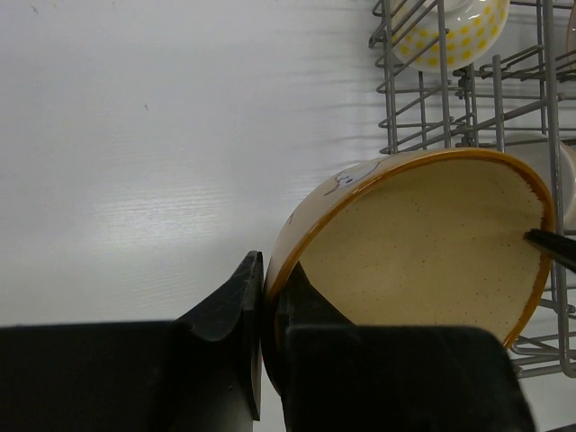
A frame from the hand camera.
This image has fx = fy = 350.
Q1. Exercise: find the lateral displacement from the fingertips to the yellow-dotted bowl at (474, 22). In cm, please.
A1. 18.2 centimetres to the right

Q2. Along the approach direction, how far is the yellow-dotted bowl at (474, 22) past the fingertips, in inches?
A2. approximately 10.8 inches

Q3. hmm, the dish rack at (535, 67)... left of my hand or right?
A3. right

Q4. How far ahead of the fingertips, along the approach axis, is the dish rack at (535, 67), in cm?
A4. approximately 31.6 centimetres

